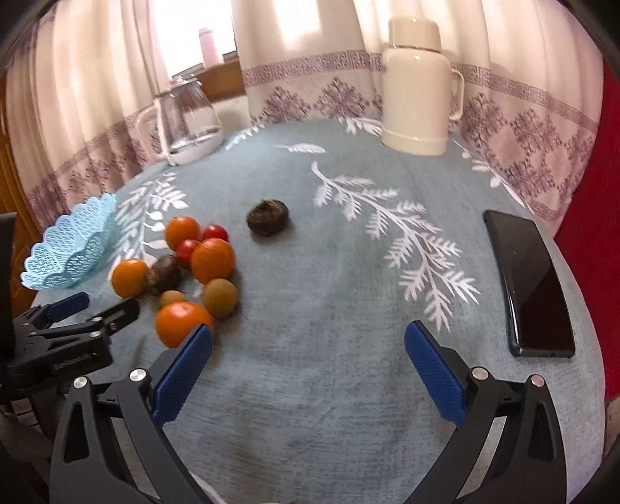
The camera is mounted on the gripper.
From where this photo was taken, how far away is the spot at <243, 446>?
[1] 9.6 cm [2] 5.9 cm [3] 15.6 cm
1
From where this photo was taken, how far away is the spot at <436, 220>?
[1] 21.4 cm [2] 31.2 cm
1
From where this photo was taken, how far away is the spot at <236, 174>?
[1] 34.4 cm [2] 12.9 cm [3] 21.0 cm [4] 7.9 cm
1
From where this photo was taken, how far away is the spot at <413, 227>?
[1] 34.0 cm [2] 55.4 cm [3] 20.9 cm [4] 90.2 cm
3
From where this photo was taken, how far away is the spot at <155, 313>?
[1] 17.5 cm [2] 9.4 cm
1
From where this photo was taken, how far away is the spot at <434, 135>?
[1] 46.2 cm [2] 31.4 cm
2
